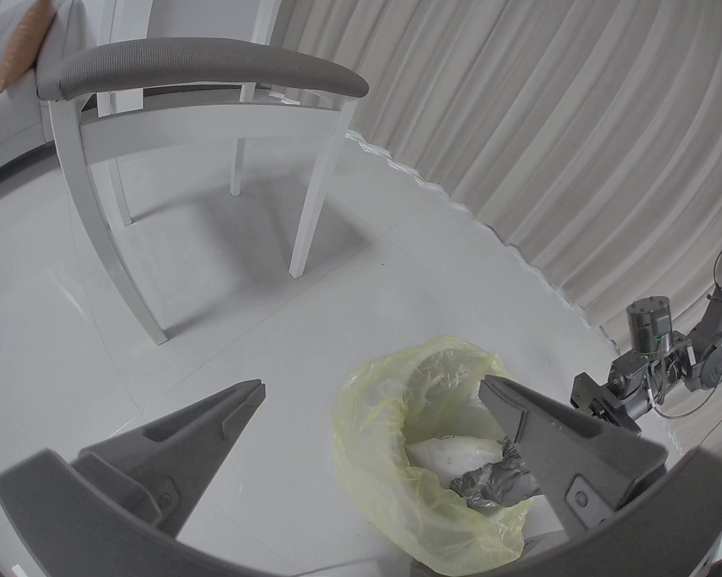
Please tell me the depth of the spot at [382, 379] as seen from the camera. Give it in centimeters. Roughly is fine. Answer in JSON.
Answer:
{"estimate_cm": 24}
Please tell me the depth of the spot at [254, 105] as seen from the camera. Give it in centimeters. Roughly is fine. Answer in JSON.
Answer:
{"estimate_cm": 20}
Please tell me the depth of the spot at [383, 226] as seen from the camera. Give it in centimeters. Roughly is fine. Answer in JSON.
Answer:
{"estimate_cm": 84}
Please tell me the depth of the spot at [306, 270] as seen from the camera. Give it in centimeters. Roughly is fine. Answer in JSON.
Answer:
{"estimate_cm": 60}
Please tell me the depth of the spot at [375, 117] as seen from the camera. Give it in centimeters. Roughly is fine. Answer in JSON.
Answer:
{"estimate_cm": 120}
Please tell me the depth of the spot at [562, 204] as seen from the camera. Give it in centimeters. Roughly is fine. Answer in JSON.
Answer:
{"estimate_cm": 93}
